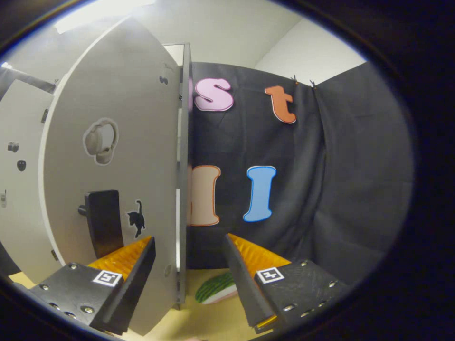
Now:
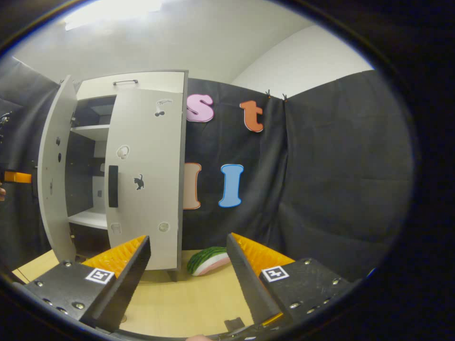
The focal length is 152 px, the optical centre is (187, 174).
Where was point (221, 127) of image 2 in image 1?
[244, 118]
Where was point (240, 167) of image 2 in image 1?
[271, 170]
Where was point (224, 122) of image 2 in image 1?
[247, 112]
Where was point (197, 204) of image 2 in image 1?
[215, 220]
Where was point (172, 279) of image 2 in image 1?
[177, 307]
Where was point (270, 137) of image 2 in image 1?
[305, 131]
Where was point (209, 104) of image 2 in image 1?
[226, 89]
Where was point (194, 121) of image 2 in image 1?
[209, 110]
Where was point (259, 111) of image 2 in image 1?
[288, 99]
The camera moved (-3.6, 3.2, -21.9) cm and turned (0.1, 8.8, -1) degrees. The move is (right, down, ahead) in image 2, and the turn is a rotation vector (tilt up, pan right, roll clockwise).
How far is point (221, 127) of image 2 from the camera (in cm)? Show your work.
In image 1: (244, 118)
Lens distortion: too large to triangulate
Estimated depth ≈ 89.2 cm
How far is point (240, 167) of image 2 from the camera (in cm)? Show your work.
In image 1: (271, 170)
Lens distortion: too large to triangulate
Estimated depth ≈ 92.2 cm
